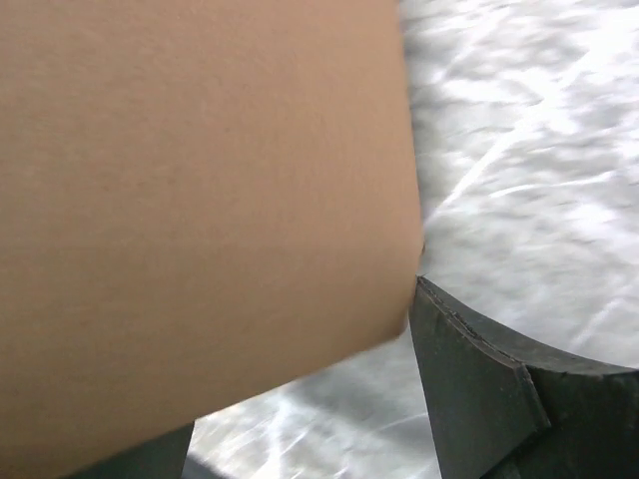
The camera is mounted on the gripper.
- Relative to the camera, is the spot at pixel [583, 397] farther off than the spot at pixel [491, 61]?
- No.
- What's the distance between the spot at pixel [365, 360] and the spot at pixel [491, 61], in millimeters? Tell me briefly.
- About 141 mm apart.
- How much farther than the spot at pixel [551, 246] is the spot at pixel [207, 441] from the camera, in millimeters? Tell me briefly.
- Around 27 mm, I think.
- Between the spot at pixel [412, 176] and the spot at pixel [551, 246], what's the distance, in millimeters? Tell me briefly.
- They're about 64 mm apart.
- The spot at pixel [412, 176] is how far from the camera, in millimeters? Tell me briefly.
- 162 mm, roughly.
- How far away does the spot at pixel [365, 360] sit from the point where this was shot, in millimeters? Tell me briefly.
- I'd estimate 174 mm.
